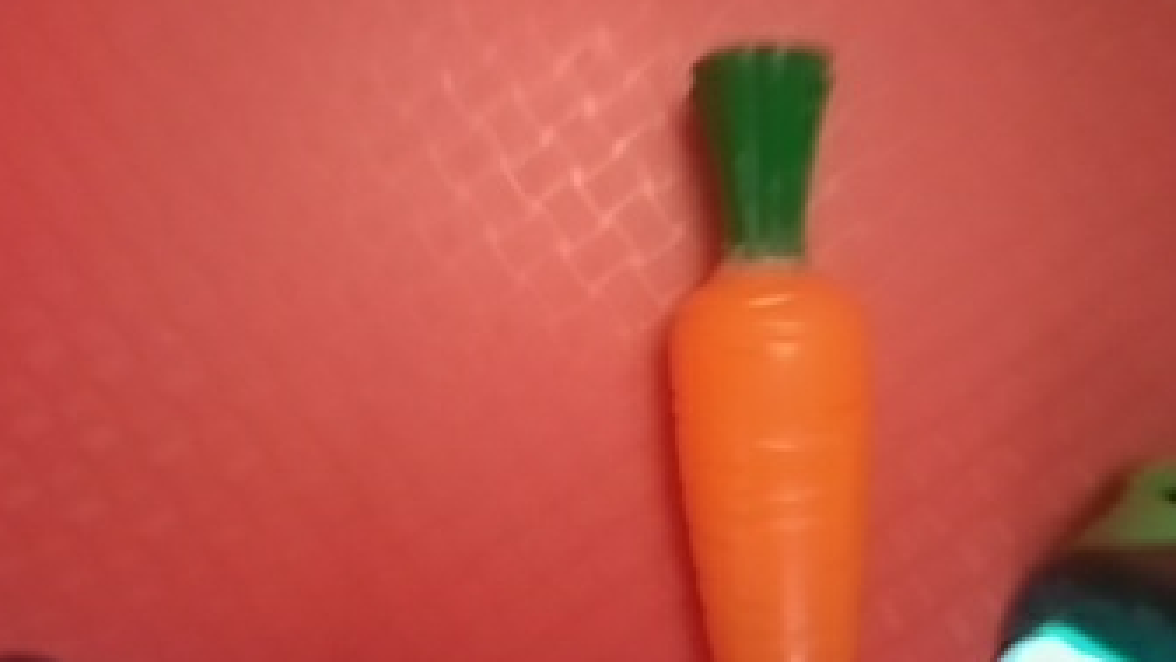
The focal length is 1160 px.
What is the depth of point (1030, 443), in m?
0.189
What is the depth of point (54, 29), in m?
0.188
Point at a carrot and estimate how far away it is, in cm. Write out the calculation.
Pixel: (771, 341)
Edge pixels: (684, 476), (866, 476)
Size in pixels = 866 - 684 = 182 px
Physical size: about 2.8 cm
Distance from the camera = focal length * physical size / size in pixels = 1160 * 2.8 / 182 = 17.8 cm
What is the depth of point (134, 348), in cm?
18.5
